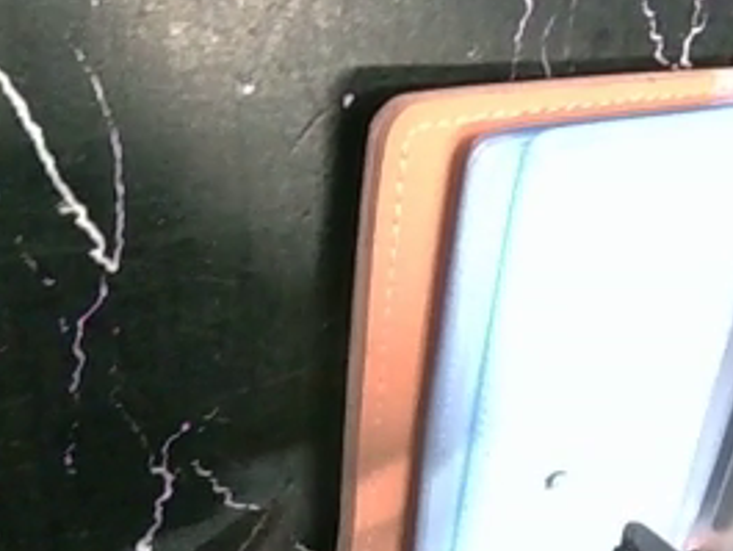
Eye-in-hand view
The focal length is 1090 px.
closer one? the spot at pixel column 474, row 549 / the spot at pixel column 219, row 9
Answer in a sentence. Answer: Of the spot at pixel column 219, row 9 and the spot at pixel column 474, row 549, the one nearer the lens is the spot at pixel column 219, row 9.
what is distance of the spot at pixel column 42, row 267 to the camera
Use cm. Answer in a sentence. Answer: Looking through the camera, the spot at pixel column 42, row 267 is about 12.7 cm away.
Ranking the spot at pixel column 40, row 245 and the spot at pixel column 302, row 472 by distance from the camera, which comes out farther? Answer in a sentence. Answer: Comparing the spot at pixel column 40, row 245 with the spot at pixel column 302, row 472, the object at greater depth is the spot at pixel column 302, row 472.
